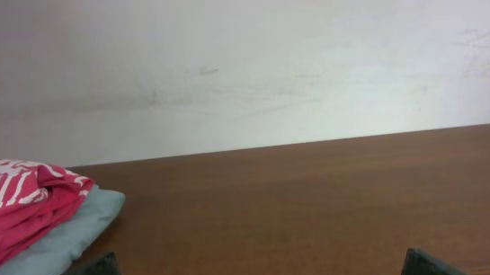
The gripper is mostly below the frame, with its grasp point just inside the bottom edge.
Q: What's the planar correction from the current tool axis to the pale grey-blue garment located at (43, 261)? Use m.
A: The gripper should go 0.238 metres left and 0.161 metres down.
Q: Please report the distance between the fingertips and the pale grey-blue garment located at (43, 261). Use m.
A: My estimate: 0.329 metres.
